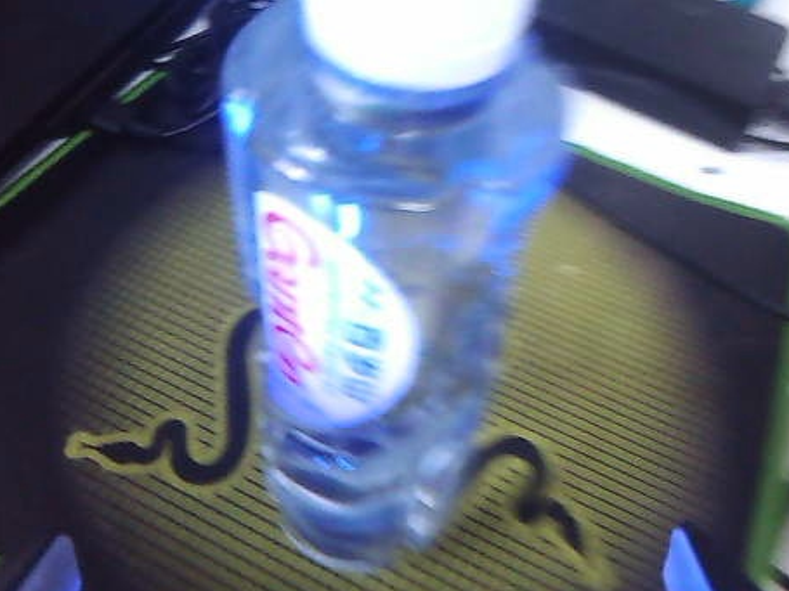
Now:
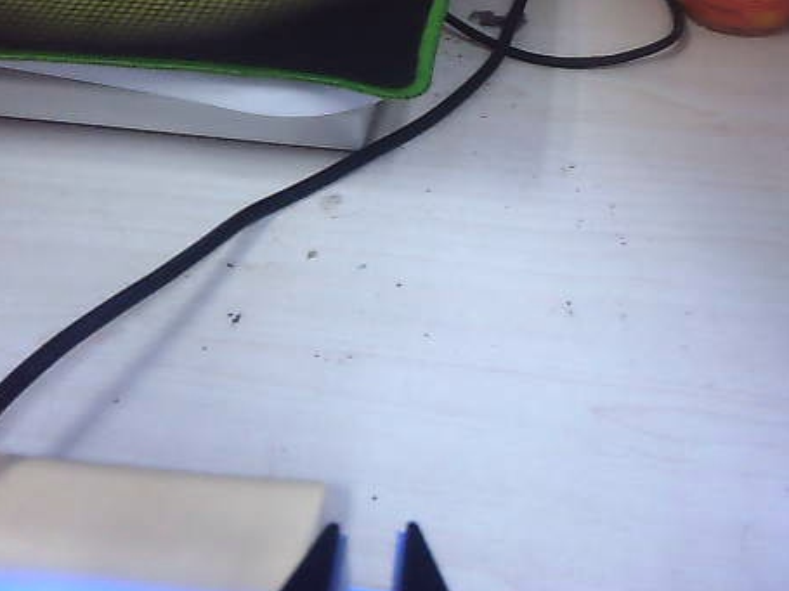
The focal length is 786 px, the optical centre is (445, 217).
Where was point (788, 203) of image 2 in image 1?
out of view
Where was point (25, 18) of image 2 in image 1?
[192, 567]
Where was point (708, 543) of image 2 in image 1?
out of view
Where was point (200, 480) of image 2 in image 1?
out of view
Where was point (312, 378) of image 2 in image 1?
out of view
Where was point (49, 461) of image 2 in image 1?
out of view
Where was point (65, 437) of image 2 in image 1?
out of view
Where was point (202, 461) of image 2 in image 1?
out of view
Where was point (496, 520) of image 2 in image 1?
out of view
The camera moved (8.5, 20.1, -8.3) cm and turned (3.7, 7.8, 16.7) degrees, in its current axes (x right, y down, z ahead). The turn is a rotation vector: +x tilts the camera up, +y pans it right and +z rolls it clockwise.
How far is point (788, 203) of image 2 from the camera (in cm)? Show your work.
In image 1: out of view, so can't triangulate
Estimated depth ≈ 32.2 cm
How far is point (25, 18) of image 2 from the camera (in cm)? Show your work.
In image 1: (192, 567)
Lens distortion: small
With the camera's turn undone = (192, 567) rotated by (-3.7, -7.8, -16.7) degrees = (189, 727)
Parallax in y = 727 - 18 = 709 px
Pixels from centre = 727 - 217 = 510 px
Depth = (focal length · move down - pixels from centre · move ahead) / parallax = (786 · 20.1 - 510 · (-8.3)) / 709 = (15798.6 - (-4233)) / 709 = 20031.6 / 709 = 28.3 cm
